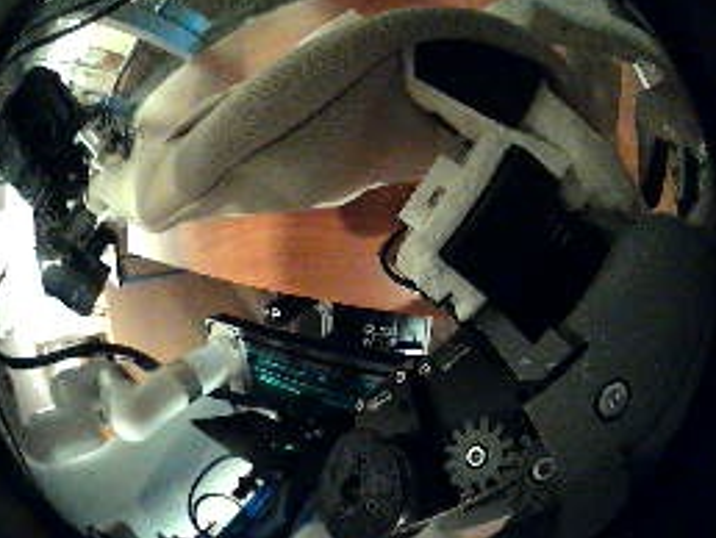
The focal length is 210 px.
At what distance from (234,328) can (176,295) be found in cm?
182.8

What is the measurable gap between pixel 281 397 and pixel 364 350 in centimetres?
24.0

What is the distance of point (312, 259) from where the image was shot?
29.0 cm

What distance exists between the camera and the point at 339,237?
27.4 cm

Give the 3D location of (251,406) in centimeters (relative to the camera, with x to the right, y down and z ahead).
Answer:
(-26.2, 36.1, 44.3)

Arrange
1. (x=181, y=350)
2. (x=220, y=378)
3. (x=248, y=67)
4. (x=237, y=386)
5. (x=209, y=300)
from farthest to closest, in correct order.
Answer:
1. (x=181, y=350)
2. (x=209, y=300)
3. (x=237, y=386)
4. (x=220, y=378)
5. (x=248, y=67)

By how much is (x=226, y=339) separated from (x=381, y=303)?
15.19 inches

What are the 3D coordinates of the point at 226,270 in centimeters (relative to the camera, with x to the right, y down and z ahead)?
(-24.1, 0.7, 34.0)

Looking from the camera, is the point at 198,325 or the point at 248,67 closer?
the point at 248,67

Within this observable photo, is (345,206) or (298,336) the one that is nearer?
(345,206)

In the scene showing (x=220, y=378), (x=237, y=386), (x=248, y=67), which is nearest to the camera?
(x=248, y=67)

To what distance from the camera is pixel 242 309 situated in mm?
1313

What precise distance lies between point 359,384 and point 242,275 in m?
0.287

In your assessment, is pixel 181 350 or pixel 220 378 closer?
pixel 220 378

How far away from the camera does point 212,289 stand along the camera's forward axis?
137.9cm

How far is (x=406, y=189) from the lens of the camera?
0.242m

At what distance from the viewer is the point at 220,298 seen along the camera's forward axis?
4.471ft

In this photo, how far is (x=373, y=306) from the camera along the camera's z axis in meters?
0.278

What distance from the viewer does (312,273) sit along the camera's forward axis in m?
0.293

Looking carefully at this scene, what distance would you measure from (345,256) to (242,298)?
1.297 m

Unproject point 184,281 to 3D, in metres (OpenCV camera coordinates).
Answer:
(-1.515, 0.147, 1.478)

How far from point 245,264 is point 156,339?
8.954ft

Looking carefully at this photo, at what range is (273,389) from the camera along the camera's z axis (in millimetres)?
426
